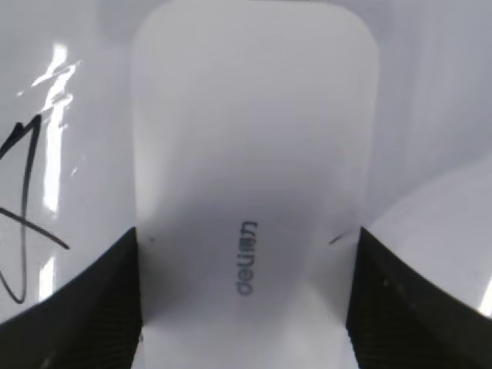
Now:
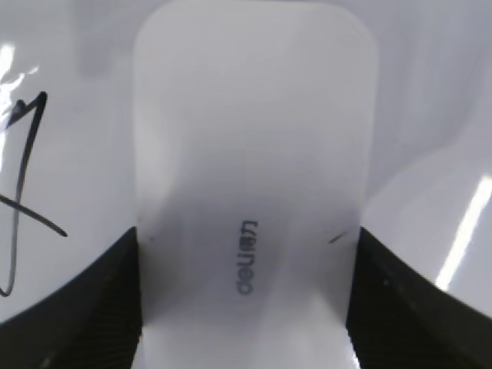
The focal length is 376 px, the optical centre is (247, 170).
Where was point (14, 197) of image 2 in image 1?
[19, 213]
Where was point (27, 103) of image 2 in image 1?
[24, 125]
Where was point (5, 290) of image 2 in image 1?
[19, 297]
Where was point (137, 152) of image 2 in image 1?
[129, 169]
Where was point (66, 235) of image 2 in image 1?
[68, 248]
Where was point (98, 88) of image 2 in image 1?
[88, 108]
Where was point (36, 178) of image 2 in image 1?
[38, 195]
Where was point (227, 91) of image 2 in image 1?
[197, 118]
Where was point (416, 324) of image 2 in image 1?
on the gripper
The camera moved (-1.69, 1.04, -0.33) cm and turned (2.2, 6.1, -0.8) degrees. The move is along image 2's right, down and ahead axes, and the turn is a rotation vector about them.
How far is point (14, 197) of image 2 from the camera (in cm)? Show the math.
Same point in image 1: (19, 213)
Lens distortion: small
Corrected for the turn = (19, 213) rotated by (-2.2, -6.1, 0.8) degrees = (-42, 228)
Shift in x = -42 - 14 = -56 px
Pixels from centre = -42 - 247 = -289 px
Depth = (focal length * move right - pixels from centre * move ahead) / shift = (376 * (-1.69) - (-289) * (-0.33)) / (-56) = (-635.44 - 95.37) / (-56) = -730.81 / (-56) = 13.1 cm
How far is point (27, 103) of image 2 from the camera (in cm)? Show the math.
Same point in image 1: (24, 125)
Lens distortion: small
Corrected for the turn = (24, 125) rotated by (-2.2, -6.1, 0.8) degrees = (-32, 133)
Shift in x = -32 - 27 = -59 px
Pixels from centre = -32 - 247 = -279 px
Depth = (focal length * move right - pixels from centre * move ahead) / shift = (376 * (-1.69) - (-279) * (-0.33)) / (-59) = (-635.44 - 92.07) / (-59) = -727.51 / (-59) = 12.3 cm
